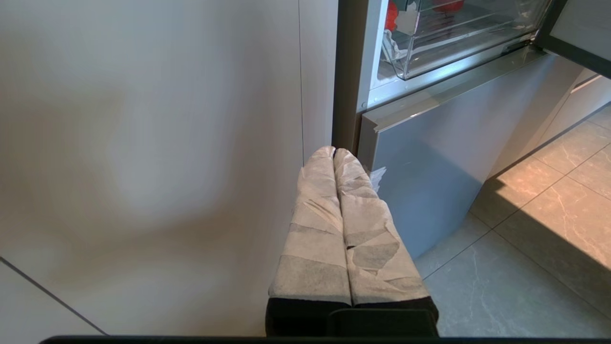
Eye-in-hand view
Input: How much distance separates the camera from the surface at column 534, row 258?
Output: 1.240 meters
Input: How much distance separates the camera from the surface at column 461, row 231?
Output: 1.331 meters
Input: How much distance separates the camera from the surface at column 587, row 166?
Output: 1.565 meters
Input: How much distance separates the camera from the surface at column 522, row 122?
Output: 1.174 meters
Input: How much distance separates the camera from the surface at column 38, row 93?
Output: 0.320 meters
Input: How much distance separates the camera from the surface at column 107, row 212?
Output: 0.445 meters
